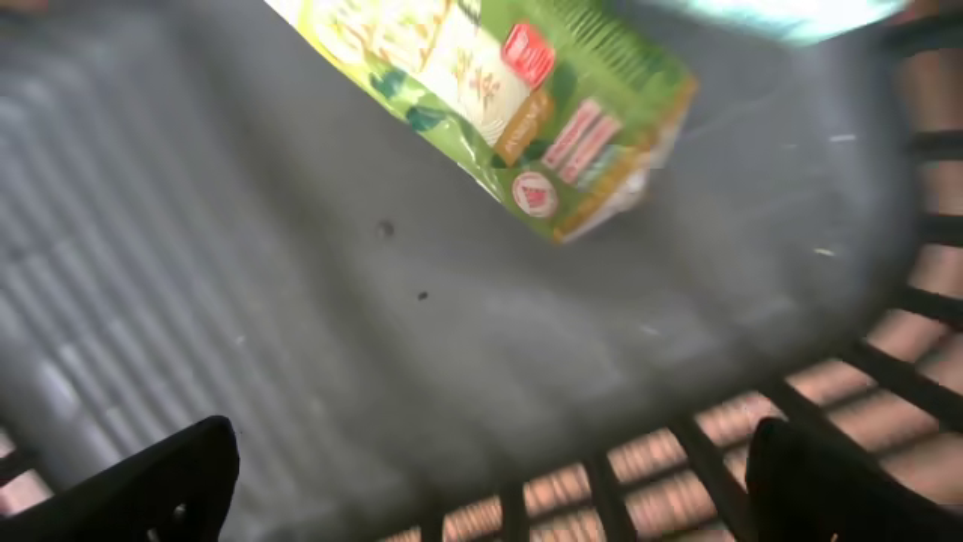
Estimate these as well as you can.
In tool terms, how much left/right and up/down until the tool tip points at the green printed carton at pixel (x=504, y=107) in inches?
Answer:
0.3 inches to the right and 2.1 inches up
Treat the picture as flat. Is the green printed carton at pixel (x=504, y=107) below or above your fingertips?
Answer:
above
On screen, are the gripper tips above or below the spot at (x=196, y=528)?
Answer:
above
